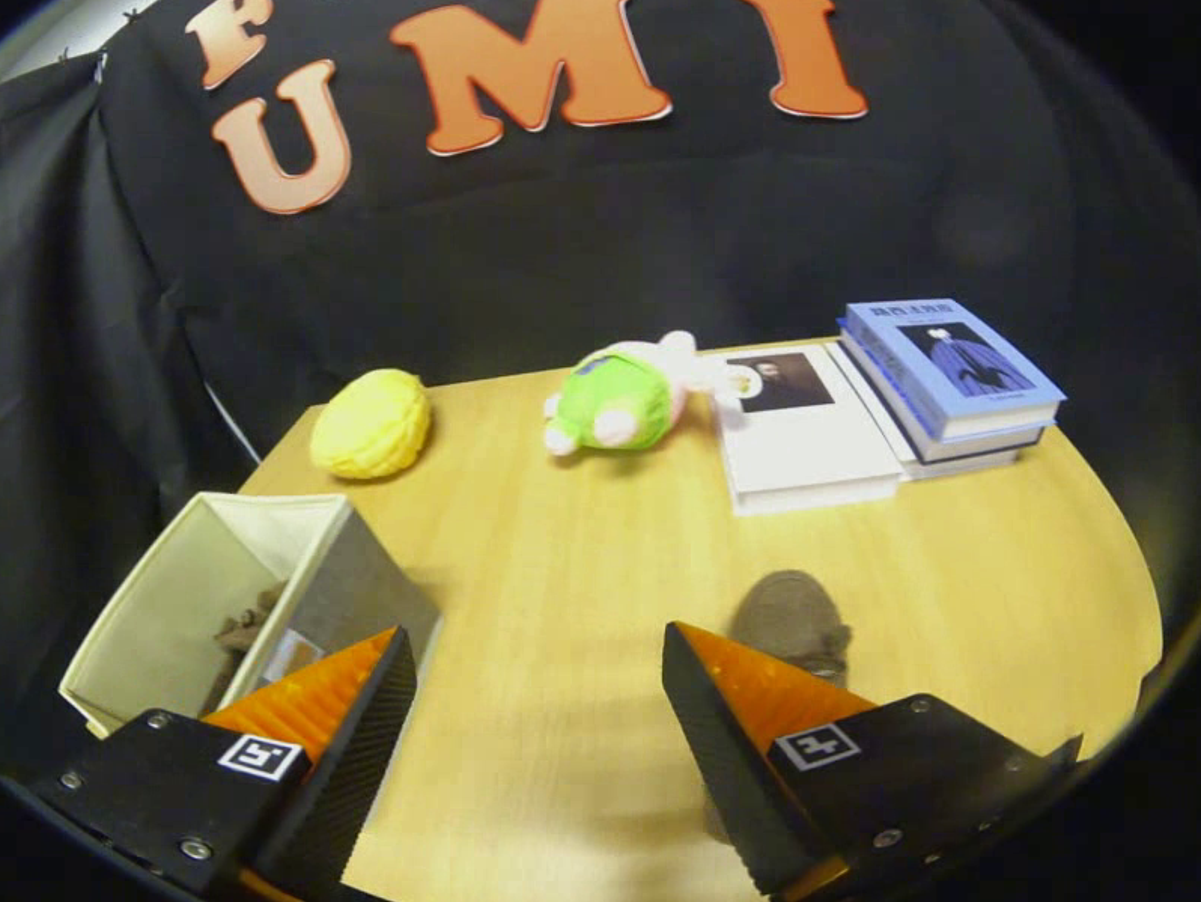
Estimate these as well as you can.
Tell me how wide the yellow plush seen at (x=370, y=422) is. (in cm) About 14.8 cm.
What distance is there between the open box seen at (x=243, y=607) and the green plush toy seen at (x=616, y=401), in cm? About 41.6 cm.
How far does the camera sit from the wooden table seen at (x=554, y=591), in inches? About 15.7 in.
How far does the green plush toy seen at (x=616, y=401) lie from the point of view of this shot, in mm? About 446 mm.
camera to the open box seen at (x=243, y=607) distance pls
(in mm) About 373 mm.
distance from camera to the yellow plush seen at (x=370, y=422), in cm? About 56.0 cm.
